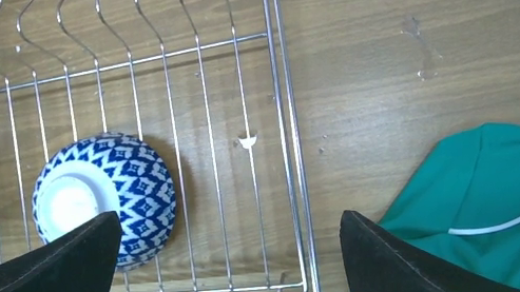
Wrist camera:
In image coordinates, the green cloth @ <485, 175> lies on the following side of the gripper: right.
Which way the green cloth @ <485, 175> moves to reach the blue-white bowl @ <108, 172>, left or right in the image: left.
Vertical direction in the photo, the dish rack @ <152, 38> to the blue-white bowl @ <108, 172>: down.
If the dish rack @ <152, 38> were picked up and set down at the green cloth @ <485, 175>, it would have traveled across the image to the right.
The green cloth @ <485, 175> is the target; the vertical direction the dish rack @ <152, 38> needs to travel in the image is down.
